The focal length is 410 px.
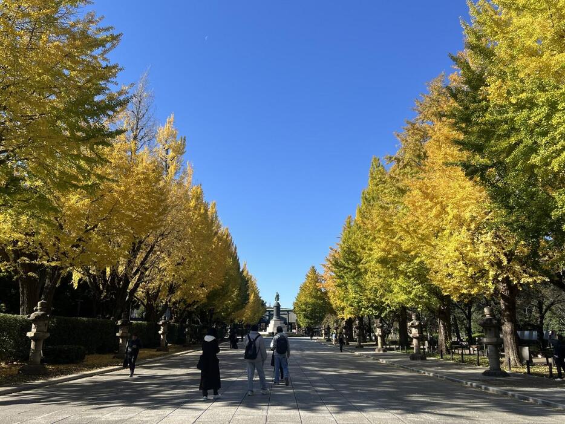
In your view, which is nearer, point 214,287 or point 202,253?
point 202,253

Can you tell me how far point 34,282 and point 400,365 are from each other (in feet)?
57.0

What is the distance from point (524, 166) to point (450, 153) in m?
6.60

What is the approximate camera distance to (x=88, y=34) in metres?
12.4

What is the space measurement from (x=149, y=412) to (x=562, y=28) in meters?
12.5

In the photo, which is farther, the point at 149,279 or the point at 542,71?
the point at 149,279

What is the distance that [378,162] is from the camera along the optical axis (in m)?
37.8

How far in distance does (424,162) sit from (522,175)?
28.8 ft

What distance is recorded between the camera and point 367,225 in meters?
27.6

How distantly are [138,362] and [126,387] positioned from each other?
31.0 feet

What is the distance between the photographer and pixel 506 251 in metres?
15.0

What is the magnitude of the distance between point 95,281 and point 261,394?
17.8 meters

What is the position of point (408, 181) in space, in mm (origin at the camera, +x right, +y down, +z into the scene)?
(6392, -1540, 21109)

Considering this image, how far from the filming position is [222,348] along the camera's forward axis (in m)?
38.2

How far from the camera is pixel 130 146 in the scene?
21.1 meters

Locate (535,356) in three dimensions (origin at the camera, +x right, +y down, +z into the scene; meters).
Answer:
(14.57, 8.32, 23.86)

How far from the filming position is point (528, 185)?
36.2 feet

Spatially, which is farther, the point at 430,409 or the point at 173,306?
the point at 173,306

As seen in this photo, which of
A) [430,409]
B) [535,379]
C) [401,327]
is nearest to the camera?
[430,409]

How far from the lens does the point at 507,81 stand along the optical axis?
1138cm

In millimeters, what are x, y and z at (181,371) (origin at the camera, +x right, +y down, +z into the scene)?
(-4041, 6369, 16531)

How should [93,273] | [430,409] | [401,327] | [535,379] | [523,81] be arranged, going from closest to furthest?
[430,409], [523,81], [535,379], [93,273], [401,327]

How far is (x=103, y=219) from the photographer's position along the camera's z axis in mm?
16500
